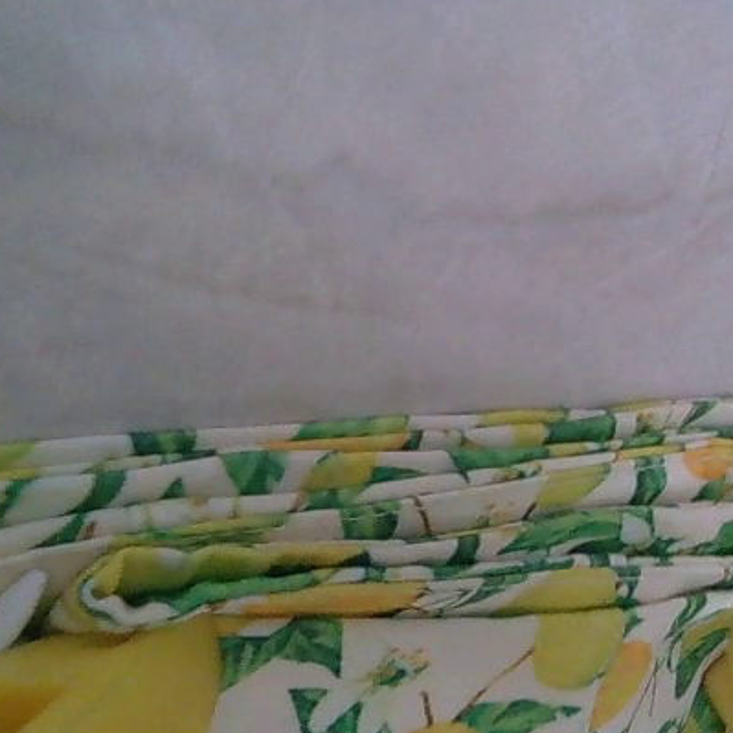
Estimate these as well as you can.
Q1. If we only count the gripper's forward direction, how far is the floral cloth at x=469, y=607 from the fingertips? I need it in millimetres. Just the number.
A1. 11

